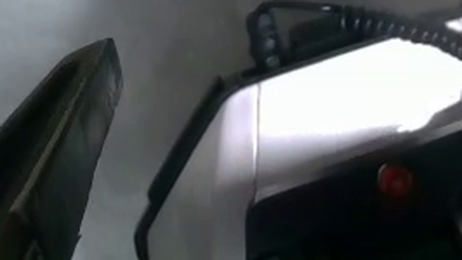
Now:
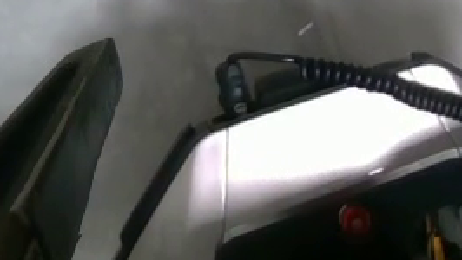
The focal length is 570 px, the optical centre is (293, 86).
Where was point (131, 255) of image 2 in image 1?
[159, 214]
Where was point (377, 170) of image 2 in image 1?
[421, 128]
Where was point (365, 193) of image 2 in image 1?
[407, 152]
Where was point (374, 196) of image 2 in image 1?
[416, 156]
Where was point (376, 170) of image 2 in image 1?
[419, 128]
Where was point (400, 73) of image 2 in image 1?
[448, 23]
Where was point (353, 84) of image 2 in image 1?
[396, 35]
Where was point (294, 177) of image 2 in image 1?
[330, 135]
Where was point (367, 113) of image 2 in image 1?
[411, 66]
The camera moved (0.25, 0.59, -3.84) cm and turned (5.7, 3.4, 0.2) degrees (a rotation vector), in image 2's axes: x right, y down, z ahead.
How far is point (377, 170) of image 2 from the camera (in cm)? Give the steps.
In image 1: (421, 128)
Lens distortion: small
Corrected for the turn = (421, 128) rotated by (-5.7, -3.4, -0.2) degrees = (387, 184)
Disparity in y = 184 − 170 = 14 px
Pixels from centre = 184 − 86 = 98 px
Depth = (focal length × move down − pixels from centre × move ahead) / disparity = (570 × 0.59 − 98 × (-3.84)) / 14 = (336.3 − (-376.32)) / 14 = 712.62 / 14 = 50.9 cm
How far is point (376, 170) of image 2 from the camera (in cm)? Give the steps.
In image 1: (419, 128)
Lens distortion: small
Corrected for the turn = (419, 128) rotated by (-5.7, -3.4, -0.2) degrees = (385, 184)
Disparity in y = 184 − 170 = 14 px
Pixels from centre = 184 − 86 = 98 px
Depth = (focal length × move down − pixels from centre × move ahead) / disparity = (570 × 0.59 − 98 × (-3.84)) / 14 = (336.3 − (-376.32)) / 14 = 712.62 / 14 = 50.9 cm
